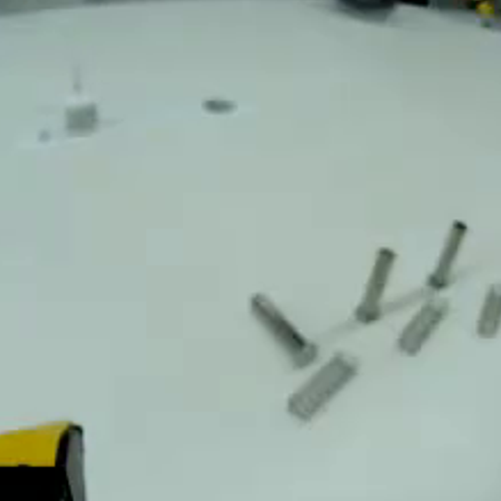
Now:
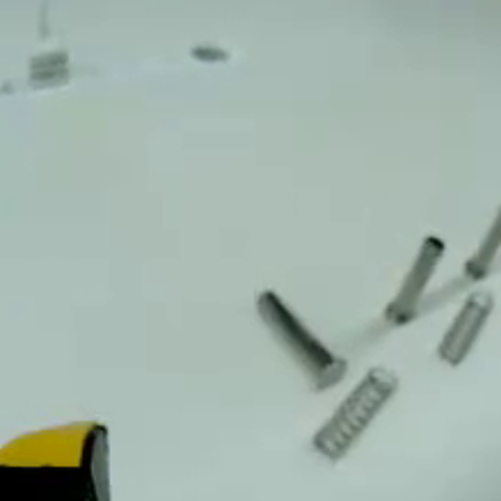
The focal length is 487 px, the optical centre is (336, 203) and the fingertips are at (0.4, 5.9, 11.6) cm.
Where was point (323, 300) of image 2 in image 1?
[306, 300]
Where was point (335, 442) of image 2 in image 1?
[305, 407]
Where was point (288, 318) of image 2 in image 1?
[275, 313]
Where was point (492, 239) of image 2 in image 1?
[448, 254]
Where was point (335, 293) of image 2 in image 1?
[317, 293]
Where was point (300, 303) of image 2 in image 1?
[284, 301]
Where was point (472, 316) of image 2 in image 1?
[427, 317]
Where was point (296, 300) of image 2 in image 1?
[280, 299]
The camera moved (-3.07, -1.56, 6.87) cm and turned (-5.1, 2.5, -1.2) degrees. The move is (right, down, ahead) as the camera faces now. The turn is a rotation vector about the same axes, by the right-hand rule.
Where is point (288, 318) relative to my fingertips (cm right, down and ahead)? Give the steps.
In image 1: (275, 313)
Lens distortion: small
With the camera's turn undone = (275, 313) rotated by (5.1, -2.5, 1.2) degrees = (253, 267)
Shift in y = 267 - 318 = -51 px
Pixels from centre = 267 - 203 = 64 px
Depth = (focal length * move down - pixels from centre * move ahead) / shift = (487 * (-1.56) - 64 * 6.87) / (-51) = (-759.72 - 439.68) / (-51) = -1199.4 / (-51) = 23.5 cm
Right of the camera ≈ -2.4 cm
Down from the camera ≈ 5.7 cm
Offset = (right, down, depth) - fingertips = (-2.4, 5.7, 23.5) - (0.4, 5.9, 11.6) = (-2.8, -0.2, 11.9) cm
Is that point where the fingertips would close? no
